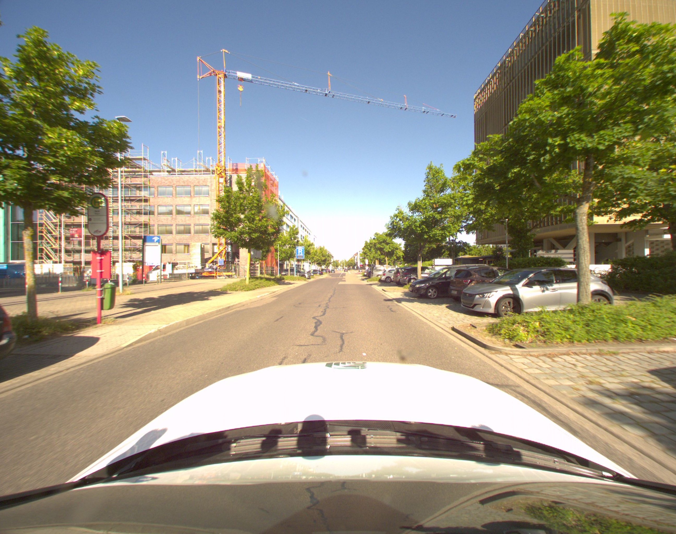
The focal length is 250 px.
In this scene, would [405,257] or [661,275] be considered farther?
[405,257]

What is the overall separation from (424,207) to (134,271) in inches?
1387

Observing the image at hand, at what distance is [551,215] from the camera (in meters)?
18.1

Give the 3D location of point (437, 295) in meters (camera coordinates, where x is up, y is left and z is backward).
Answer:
(-1.46, -4.60, -12.31)

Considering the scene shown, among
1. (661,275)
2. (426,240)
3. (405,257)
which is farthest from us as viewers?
(405,257)

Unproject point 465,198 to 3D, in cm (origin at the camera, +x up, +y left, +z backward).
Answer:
(169, -313, -646)

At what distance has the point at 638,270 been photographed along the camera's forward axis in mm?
10508

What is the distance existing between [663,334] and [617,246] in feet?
116

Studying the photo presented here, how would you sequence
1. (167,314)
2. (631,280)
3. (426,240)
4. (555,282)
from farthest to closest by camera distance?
(426,240)
(631,280)
(167,314)
(555,282)

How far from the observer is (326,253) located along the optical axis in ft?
246

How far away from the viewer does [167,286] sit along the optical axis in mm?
18791

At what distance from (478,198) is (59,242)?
57613 millimetres

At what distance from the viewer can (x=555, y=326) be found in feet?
16.2

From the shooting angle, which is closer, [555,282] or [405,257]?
[555,282]

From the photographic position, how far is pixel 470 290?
803 cm

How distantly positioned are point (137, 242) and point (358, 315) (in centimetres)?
4786

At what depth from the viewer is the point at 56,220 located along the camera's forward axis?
39197 millimetres

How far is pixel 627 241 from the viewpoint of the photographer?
91.7 feet

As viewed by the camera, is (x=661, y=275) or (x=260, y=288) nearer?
(x=661, y=275)

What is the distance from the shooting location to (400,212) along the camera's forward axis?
17.1 meters

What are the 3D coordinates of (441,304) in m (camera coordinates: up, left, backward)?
(-1.56, -3.94, -10.10)

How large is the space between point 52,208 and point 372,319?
8.29 m

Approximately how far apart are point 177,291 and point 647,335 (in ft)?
63.5
